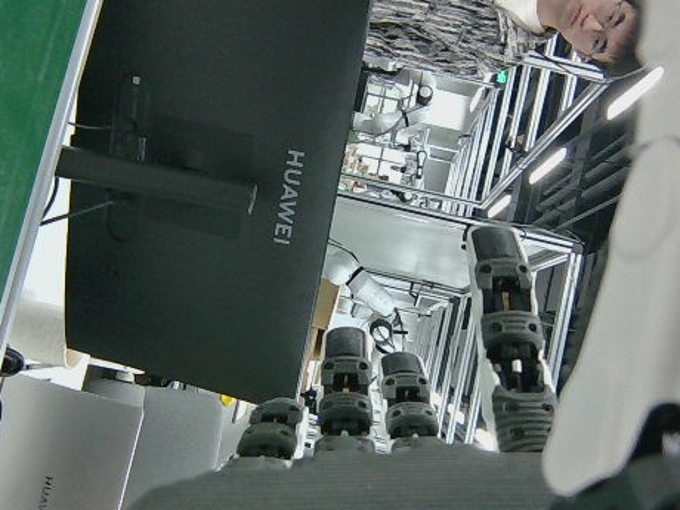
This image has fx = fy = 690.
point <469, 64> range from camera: 1739 millimetres
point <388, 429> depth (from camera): 235 millimetres
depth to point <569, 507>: 72 millimetres
